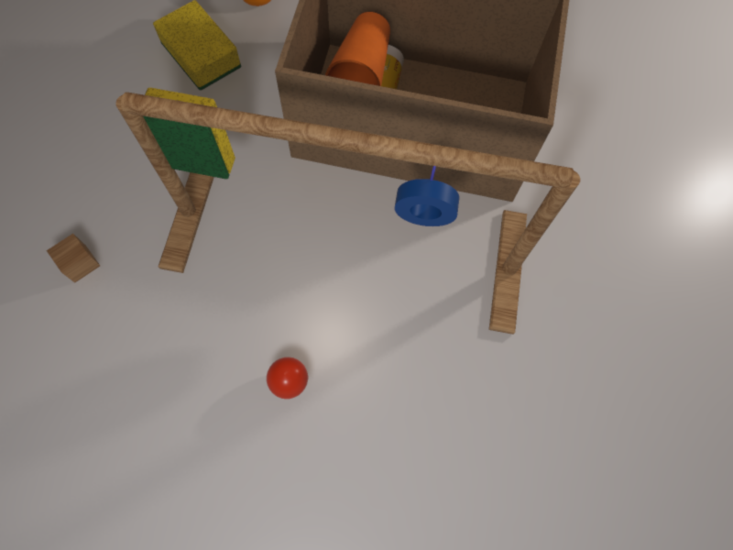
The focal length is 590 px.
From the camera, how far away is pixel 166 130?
576mm

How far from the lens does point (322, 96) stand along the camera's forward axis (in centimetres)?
65.5

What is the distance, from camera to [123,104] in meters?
0.535

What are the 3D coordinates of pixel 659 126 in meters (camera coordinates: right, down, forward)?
(0.406, -0.205, 0.818)

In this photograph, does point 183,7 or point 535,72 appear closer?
point 535,72

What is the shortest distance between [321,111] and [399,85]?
0.645 ft

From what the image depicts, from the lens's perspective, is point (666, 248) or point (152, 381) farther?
point (666, 248)

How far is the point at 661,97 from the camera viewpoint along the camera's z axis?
0.836 meters

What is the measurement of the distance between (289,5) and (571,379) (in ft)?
2.177

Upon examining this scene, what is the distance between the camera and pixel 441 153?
519 millimetres

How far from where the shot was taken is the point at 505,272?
2.368ft

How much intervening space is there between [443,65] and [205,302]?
469mm

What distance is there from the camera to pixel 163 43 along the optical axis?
0.838 meters

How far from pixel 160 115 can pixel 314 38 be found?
0.293m

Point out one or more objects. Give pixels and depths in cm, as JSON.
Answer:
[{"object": "sponge", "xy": [191, 140], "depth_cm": 58.4}, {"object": "block", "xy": [73, 258], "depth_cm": 69.5}]

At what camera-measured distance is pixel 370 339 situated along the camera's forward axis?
0.703 m

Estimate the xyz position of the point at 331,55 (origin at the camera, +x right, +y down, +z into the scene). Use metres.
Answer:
(-0.051, -0.316, 0.848)

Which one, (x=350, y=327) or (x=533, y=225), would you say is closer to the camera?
(x=533, y=225)
